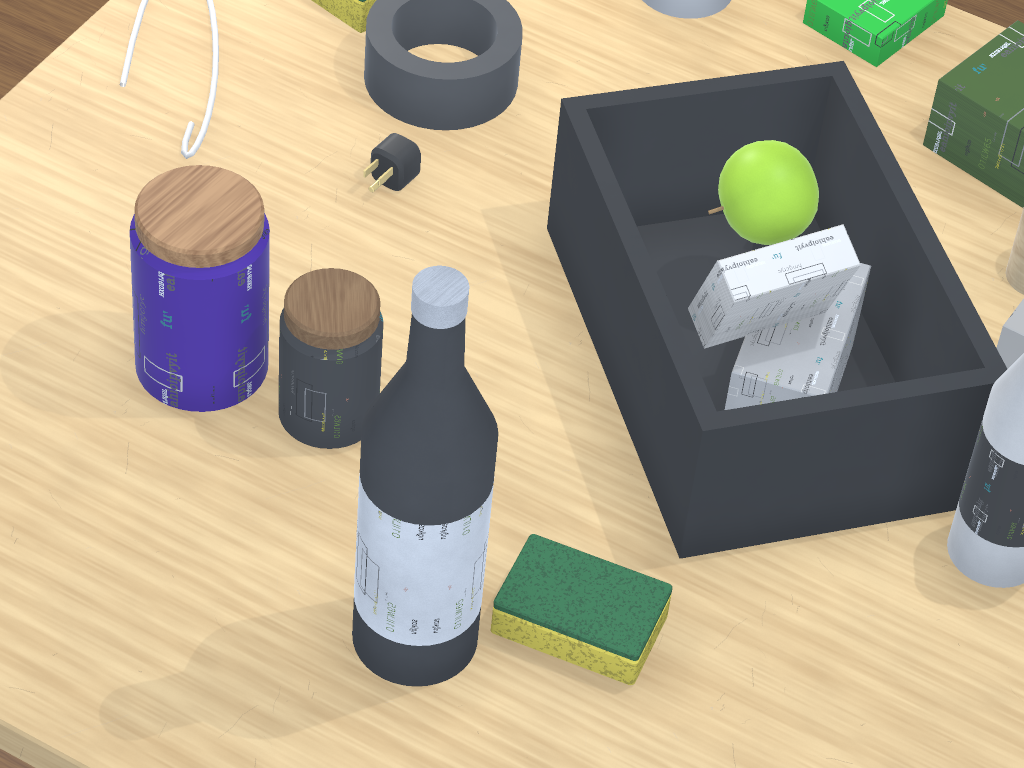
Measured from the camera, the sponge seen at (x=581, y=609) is 167 cm away.
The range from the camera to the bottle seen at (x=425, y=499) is 153 cm.
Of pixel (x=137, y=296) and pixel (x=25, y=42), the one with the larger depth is pixel (x=25, y=42).
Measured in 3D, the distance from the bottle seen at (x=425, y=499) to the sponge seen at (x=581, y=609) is 18 cm.
